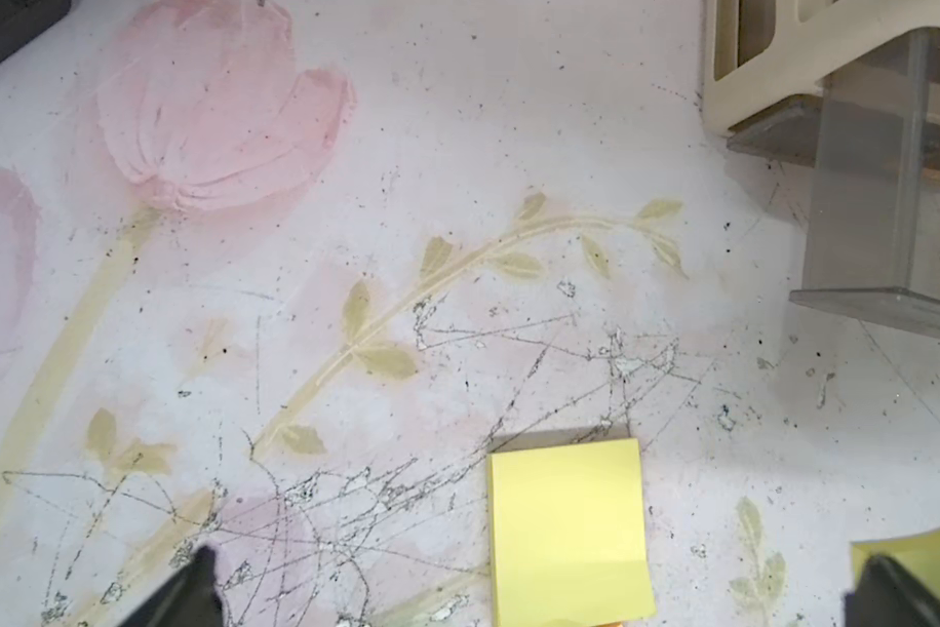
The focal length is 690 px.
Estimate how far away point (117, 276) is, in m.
0.304
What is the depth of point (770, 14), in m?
0.360
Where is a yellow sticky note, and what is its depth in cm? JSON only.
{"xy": [568, 511], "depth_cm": 33.3}
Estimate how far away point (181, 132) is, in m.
0.321
